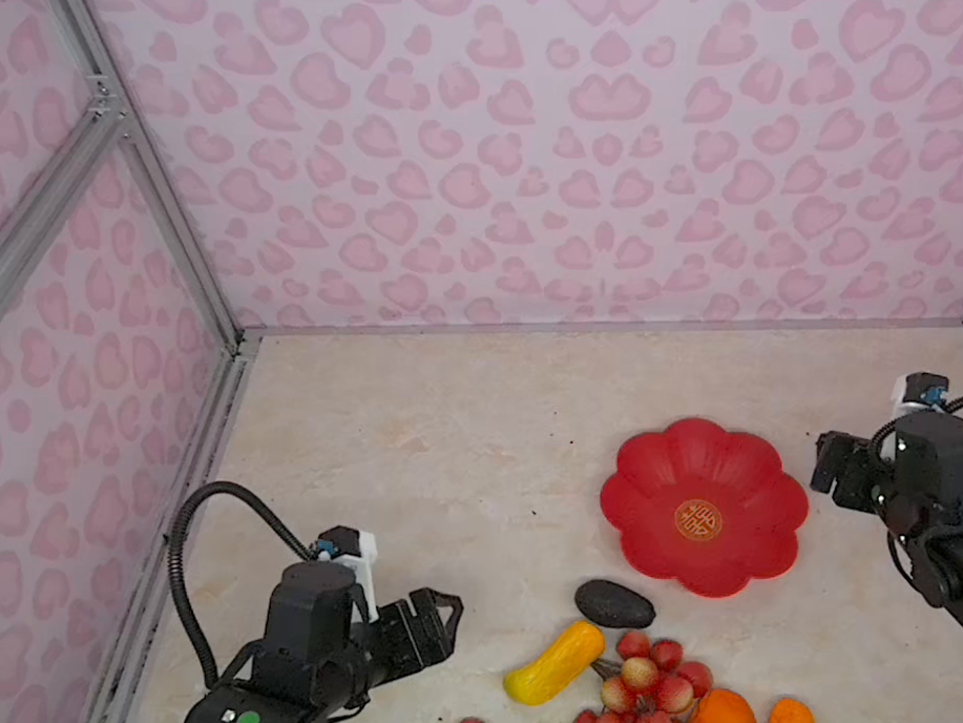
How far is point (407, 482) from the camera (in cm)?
106.3
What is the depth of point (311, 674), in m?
0.58
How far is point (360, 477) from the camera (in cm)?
107.1
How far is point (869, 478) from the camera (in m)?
0.76
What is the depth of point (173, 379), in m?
1.13
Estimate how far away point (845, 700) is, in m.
0.87
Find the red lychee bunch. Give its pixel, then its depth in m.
(651, 695), 0.796 m
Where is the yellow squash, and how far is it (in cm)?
(531, 683), 84.1 cm
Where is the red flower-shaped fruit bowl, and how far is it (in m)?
(709, 510), 1.023 m
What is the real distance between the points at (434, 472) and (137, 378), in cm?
40.7
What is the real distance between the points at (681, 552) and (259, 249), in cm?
74.1
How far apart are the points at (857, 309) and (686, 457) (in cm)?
42.9
